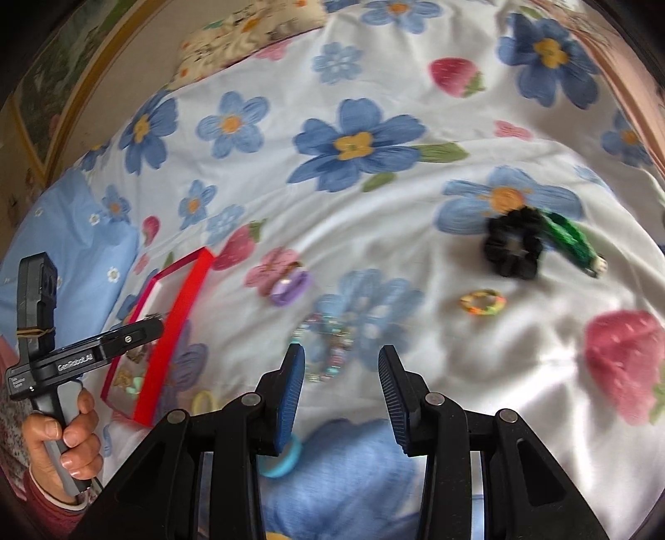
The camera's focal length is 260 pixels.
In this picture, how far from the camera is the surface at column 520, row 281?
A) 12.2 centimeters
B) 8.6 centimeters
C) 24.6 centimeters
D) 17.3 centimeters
D
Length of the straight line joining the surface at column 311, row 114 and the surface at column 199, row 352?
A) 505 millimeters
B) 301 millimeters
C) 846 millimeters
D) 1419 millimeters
A
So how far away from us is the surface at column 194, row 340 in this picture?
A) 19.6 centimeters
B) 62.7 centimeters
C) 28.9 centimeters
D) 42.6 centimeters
C
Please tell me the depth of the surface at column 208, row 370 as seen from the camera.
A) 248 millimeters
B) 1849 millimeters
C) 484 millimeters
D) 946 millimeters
A
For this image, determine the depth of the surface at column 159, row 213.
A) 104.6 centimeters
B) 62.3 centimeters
B
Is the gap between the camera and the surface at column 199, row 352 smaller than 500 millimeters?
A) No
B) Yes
B
